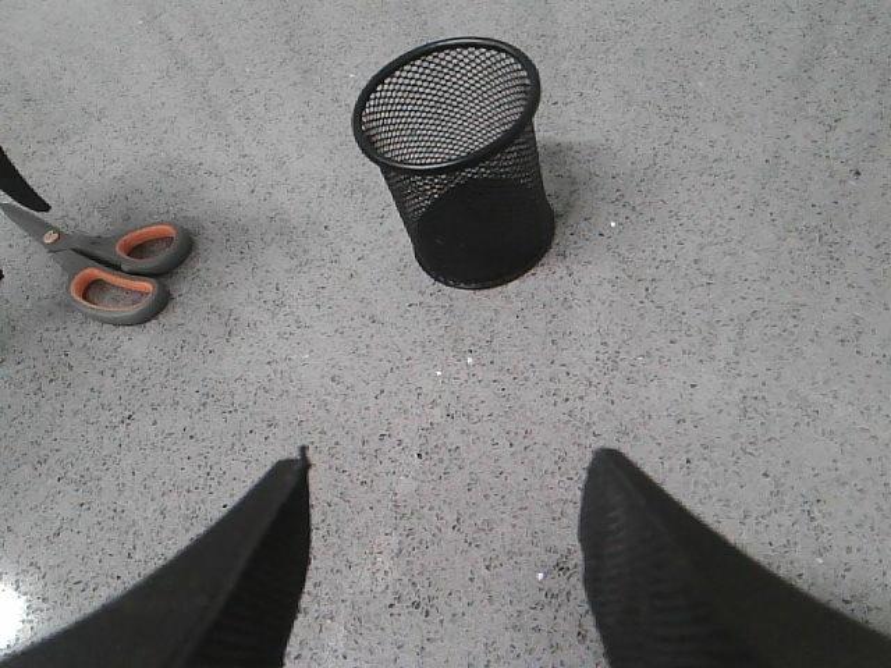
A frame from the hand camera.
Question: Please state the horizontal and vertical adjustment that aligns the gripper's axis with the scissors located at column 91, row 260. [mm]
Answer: left 228 mm, then down 50 mm

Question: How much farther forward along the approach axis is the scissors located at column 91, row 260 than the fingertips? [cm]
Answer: approx. 33.5 cm

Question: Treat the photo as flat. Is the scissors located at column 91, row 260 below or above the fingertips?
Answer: above

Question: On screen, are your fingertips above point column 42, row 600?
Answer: yes

